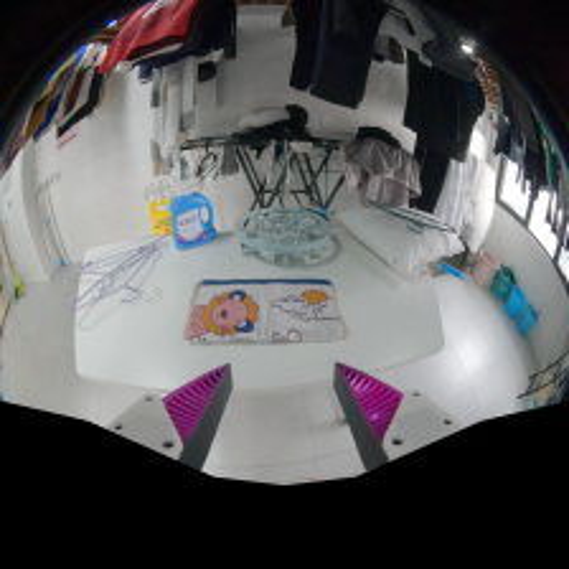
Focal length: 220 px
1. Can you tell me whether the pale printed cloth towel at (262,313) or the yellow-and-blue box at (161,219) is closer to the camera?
pale printed cloth towel
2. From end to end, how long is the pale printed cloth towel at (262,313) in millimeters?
346
